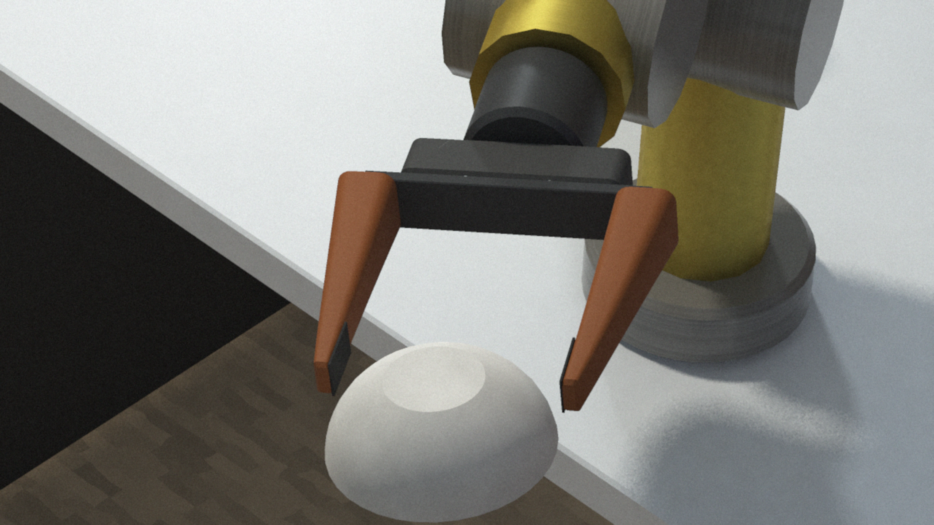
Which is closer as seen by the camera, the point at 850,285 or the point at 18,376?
the point at 850,285

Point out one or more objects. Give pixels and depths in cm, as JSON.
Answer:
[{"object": "bowl", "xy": [440, 434], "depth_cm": 116.1}]

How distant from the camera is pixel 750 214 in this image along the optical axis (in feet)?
5.033

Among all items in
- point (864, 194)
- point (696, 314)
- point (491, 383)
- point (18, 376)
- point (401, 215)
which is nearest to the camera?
point (491, 383)

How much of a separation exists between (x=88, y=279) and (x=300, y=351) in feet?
0.787

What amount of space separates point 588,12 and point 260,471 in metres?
1.247

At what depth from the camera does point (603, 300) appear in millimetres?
1217

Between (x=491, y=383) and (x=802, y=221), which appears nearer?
(x=491, y=383)

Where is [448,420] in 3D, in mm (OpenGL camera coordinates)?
(-7, -56, -1163)

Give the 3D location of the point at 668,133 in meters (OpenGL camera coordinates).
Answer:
(0.093, 0.060, -1.505)

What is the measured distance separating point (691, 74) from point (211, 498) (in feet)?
3.679

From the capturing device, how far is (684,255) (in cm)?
154.5

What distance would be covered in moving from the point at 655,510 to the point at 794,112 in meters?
0.306

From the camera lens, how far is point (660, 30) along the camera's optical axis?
1352mm

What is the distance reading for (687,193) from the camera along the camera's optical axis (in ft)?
4.988

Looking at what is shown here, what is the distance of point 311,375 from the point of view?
8.614 feet

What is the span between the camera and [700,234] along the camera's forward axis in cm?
153.5

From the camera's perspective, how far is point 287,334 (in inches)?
104.80
